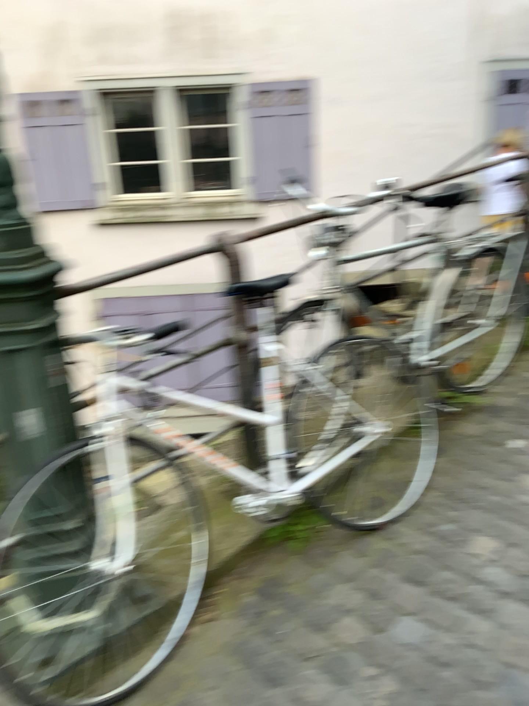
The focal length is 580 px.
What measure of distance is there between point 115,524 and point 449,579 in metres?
1.02

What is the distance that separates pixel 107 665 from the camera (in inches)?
62.2

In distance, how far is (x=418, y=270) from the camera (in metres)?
2.52

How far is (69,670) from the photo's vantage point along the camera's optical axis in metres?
1.53

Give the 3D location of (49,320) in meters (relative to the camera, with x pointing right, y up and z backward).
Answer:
(-0.50, 0.07, -1.36)

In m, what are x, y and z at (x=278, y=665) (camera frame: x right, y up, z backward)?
(0.03, -0.84, -1.57)

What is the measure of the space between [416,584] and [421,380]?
123 cm

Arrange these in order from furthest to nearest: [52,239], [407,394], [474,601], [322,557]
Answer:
[407,394], [322,557], [474,601], [52,239]

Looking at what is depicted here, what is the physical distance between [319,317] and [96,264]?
91 centimetres

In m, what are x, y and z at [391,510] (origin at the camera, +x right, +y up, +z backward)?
(0.45, -0.57, -2.09)

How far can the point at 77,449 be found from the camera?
152 centimetres

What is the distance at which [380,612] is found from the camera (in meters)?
1.71

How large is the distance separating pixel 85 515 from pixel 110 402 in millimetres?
312

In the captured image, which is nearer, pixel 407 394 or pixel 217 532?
pixel 217 532

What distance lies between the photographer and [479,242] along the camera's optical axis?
2.72 meters

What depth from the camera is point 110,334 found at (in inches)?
56.2

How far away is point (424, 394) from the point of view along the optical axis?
9.18 feet

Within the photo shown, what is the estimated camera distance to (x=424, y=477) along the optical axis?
2.26 meters

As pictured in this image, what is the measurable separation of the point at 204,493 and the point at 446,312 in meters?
1.38

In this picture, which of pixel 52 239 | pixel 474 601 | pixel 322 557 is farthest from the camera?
pixel 322 557

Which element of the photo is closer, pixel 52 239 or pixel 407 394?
pixel 52 239

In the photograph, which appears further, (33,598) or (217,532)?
(217,532)

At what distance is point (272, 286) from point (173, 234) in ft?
1.17
